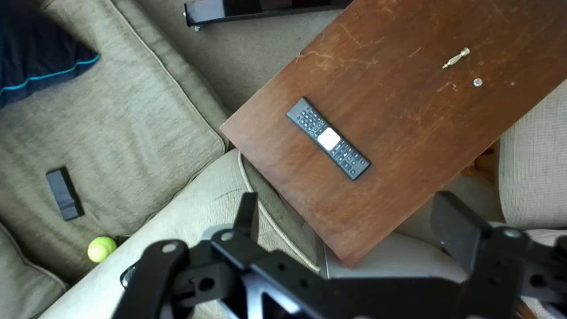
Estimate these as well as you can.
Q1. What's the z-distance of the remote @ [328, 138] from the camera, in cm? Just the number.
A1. 62.3

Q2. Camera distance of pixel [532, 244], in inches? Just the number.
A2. 4.4

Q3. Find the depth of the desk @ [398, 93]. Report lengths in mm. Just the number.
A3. 634

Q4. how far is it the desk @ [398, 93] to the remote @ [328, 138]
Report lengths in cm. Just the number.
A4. 16.4

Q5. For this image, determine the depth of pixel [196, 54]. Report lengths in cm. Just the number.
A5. 117.8

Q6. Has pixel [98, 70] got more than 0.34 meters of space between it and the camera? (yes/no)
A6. Yes

